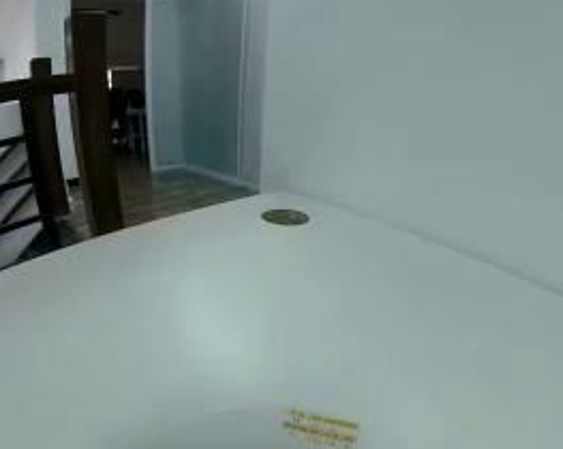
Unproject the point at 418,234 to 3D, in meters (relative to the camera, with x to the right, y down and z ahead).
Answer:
(0.173, 0.007, 0.392)

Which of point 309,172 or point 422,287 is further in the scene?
point 309,172

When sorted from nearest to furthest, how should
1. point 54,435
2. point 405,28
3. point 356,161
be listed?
1. point 54,435
2. point 405,28
3. point 356,161

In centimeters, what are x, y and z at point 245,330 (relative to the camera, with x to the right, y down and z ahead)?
(-2.5, 7.0, 20.7)

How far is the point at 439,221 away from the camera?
0.385 metres

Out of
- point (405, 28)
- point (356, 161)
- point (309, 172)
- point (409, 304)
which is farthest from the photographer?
point (309, 172)

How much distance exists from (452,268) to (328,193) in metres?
0.238

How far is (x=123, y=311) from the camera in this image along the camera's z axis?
221 millimetres

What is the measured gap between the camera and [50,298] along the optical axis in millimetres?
232

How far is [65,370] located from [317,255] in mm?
232

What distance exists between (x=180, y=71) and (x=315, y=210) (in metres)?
4.914

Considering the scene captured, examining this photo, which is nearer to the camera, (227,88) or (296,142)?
(296,142)

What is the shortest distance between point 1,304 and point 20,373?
9.9cm

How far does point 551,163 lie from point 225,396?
1.225ft

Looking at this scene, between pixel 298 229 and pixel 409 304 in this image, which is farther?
pixel 298 229

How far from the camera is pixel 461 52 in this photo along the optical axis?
328mm

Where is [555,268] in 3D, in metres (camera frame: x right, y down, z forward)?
(0.304, 0.032, 0.291)

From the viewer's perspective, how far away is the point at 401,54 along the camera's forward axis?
0.378 meters

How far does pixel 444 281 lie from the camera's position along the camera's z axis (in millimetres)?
281

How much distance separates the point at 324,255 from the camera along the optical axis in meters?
0.314

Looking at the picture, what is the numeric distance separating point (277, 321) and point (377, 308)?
0.265 feet

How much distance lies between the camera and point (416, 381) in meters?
0.167

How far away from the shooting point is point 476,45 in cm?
31.5
